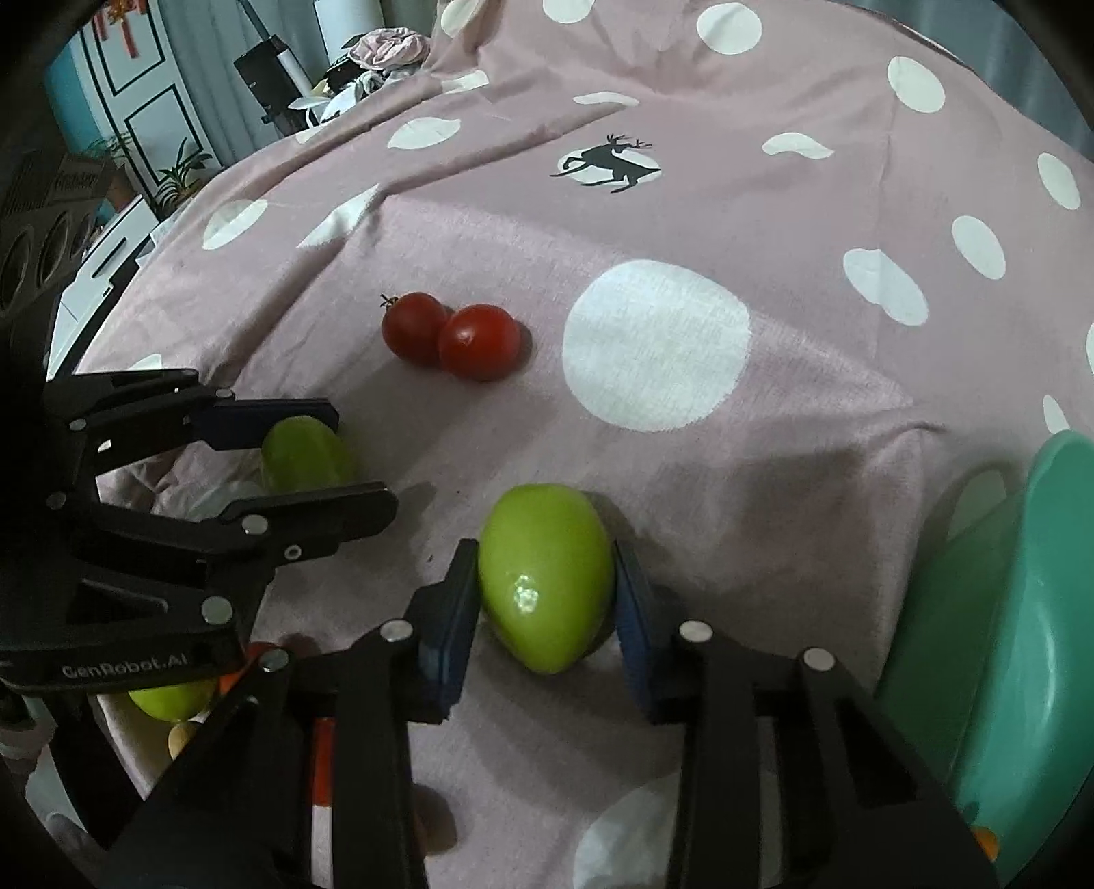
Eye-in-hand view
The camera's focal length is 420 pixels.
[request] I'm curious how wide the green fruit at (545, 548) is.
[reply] About 1.3 inches.
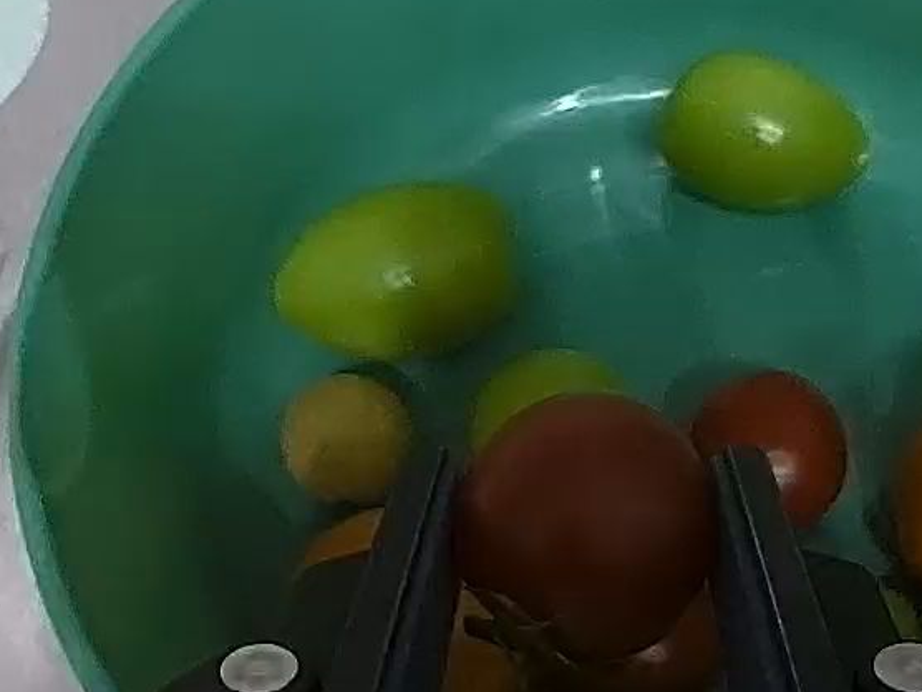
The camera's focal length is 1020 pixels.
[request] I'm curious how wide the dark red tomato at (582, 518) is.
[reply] About 1.1 inches.
